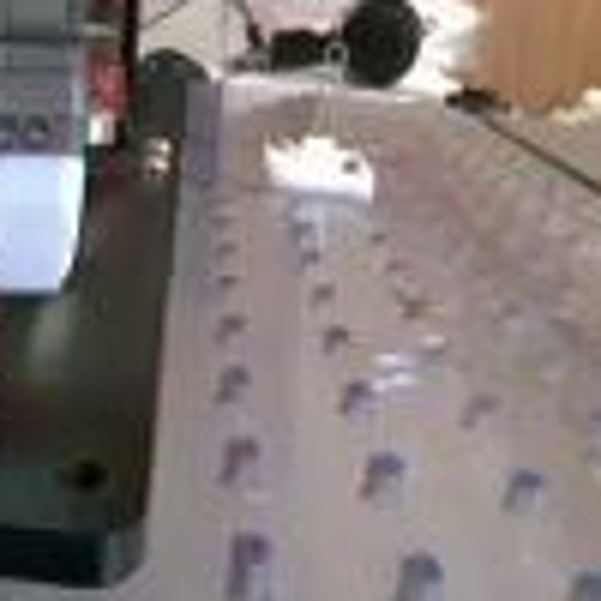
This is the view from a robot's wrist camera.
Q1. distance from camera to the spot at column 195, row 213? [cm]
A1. It's 26.9cm away.

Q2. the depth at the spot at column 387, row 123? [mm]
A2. Somewhere near 461mm.

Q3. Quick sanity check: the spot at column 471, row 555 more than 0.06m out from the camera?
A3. yes

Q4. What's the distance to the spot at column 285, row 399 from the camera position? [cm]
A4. Looks like 16.8cm.

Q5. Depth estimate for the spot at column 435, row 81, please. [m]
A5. I'd say 1.219m.

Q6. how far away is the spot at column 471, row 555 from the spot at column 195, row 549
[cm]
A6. It's about 4.3cm.

